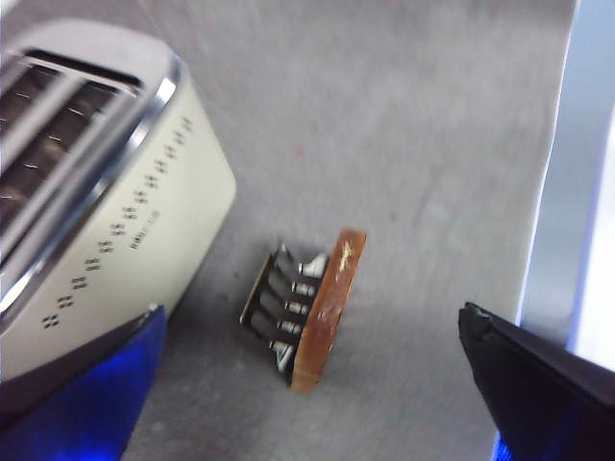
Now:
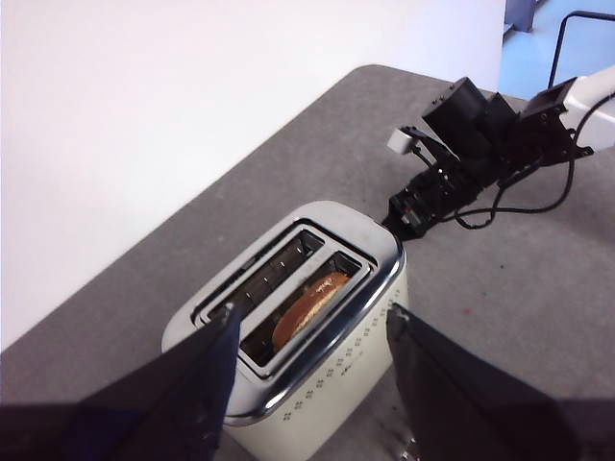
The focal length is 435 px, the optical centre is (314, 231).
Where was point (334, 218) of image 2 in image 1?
[75, 40]
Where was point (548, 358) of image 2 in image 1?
[389, 176]
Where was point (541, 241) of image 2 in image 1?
[367, 56]
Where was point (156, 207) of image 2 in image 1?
out of view
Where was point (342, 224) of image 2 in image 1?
[87, 45]
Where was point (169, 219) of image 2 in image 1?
out of view
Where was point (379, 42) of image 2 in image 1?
out of view
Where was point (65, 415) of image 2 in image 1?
on the gripper
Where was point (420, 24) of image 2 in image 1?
out of view
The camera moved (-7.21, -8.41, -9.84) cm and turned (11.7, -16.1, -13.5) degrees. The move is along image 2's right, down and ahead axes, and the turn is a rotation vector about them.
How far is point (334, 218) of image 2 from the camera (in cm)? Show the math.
Same point in image 1: (75, 40)
Lens distortion: small
Corrected for the turn = (75, 40) rotated by (-11.7, 16.1, 13.5) degrees = (258, 121)
Parallax in y = 121 - 218 = -97 px
Pixels from centre = 121 - 231 = -110 px
Depth = (focal length * move down - pixels from centre * move ahead) / parallax = (435 * (-8.41) - (-110) * (-9.84)) / (-97) = (-3658.35 - 1082.4) / (-97) = -4740.75 / (-97) = 48.9 cm
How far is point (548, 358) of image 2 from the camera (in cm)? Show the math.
Same point in image 1: (389, 176)
Lens distortion: small
Corrected for the turn = (389, 176) rotated by (-11.7, 16.1, 13.5) degrees = (525, 300)
Parallax in y = 300 - 358 = -58 px
Pixels from centre = 300 - 231 = 69 px
Depth = (focal length * move down - pixels from centre * move ahead) / parallax = (435 * (-8.41) - 69 * (-9.84)) / (-58) = (-3658.35 - (-678.96)) / (-58) = -2979.39 / (-58) = 51.4 cm
